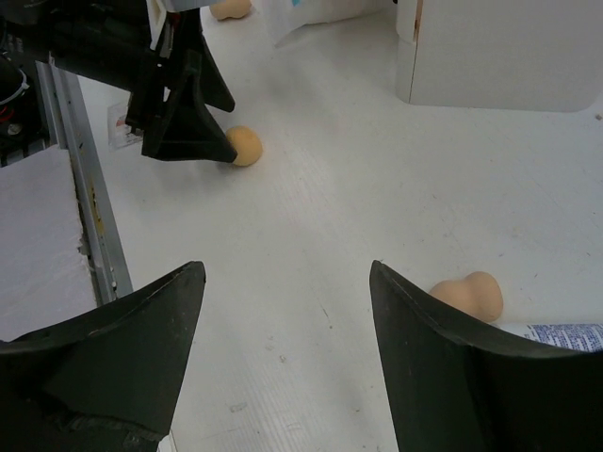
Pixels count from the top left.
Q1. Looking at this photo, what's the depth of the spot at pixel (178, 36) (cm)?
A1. 29.8

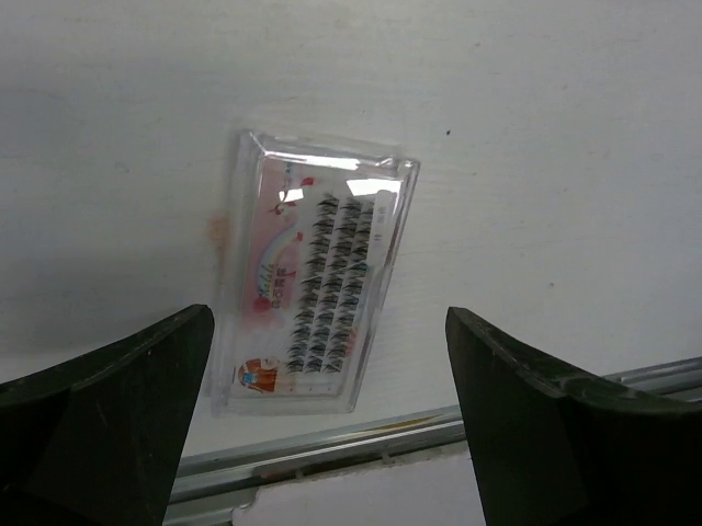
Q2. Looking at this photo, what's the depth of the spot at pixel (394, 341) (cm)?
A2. 20.3

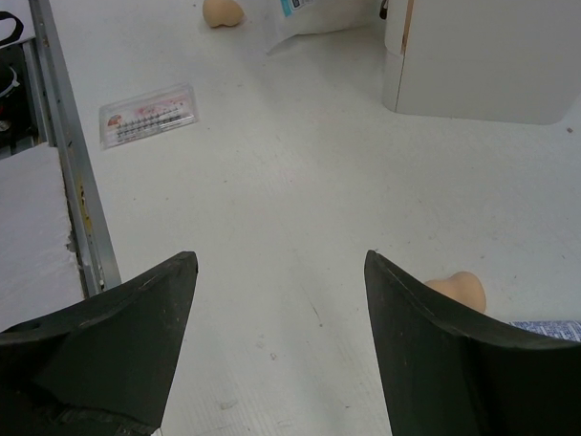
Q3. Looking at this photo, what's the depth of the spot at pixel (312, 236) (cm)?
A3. 36.4

